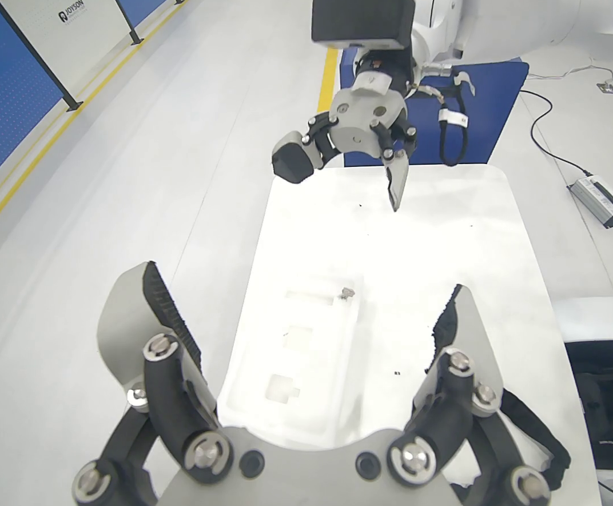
The point at column 468, row 26 and the power adapter seen at column 598, row 199: which of them is farther from the lens? -> The power adapter seen at column 598, row 199
Tell me how far it is between the point at column 546, row 153 and the power adapter seen at column 598, row 199. Give it in feet. -> 1.4 feet
From where the camera sits, does the point at column 284, row 414 lie nearer than the point at column 250, row 95? -> Yes
Which is farther out, the point at column 287, row 81 or the point at column 246, row 135? -> The point at column 287, row 81
Estimate how far from the lens the point at column 546, row 153 is. Give it in feet. -> 4.9 feet
